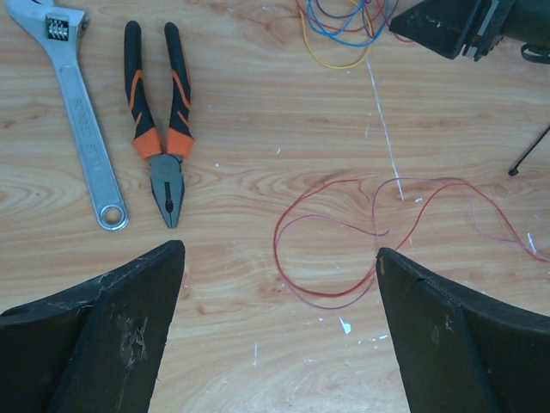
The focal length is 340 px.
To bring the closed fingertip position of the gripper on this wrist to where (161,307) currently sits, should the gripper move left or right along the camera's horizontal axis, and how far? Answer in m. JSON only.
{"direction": "left", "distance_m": 0.043}

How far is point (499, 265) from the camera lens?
384 millimetres

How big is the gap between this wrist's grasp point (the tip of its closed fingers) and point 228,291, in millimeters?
186

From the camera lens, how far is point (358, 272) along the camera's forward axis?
0.348 metres

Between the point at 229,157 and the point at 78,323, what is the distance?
0.898ft

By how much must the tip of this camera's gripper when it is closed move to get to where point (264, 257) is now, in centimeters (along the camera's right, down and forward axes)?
(-1.5, 2.9, 18.1)

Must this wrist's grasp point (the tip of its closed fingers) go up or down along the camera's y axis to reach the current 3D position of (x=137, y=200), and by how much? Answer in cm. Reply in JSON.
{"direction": "up", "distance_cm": 2.6}

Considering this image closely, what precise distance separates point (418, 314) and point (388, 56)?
367mm

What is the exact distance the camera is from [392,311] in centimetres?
12.6

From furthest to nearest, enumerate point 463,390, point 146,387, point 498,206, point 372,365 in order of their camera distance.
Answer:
point 498,206, point 372,365, point 146,387, point 463,390

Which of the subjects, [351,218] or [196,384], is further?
[351,218]

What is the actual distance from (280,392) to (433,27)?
1.245 ft

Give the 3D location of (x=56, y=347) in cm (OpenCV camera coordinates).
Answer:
(-4.5, 2.7, 6.6)

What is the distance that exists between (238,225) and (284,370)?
0.477 ft

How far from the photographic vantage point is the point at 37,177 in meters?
0.298

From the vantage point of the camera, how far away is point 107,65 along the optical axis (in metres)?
0.323

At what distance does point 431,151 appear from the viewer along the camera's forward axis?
38.5 centimetres

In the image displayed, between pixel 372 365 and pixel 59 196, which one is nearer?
pixel 59 196

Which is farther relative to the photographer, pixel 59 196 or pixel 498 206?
pixel 498 206

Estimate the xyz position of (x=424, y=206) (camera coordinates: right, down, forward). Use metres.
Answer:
(0.158, -0.003, 0.368)

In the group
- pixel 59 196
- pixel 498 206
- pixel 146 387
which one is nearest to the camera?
pixel 146 387

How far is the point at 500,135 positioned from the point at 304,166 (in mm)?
256

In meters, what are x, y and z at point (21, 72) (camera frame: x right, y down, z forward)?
(-0.239, -0.126, 0.306)

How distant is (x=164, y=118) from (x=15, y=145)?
0.132m

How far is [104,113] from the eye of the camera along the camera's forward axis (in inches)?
12.45

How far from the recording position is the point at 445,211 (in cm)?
37.8

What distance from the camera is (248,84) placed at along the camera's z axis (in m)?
0.350
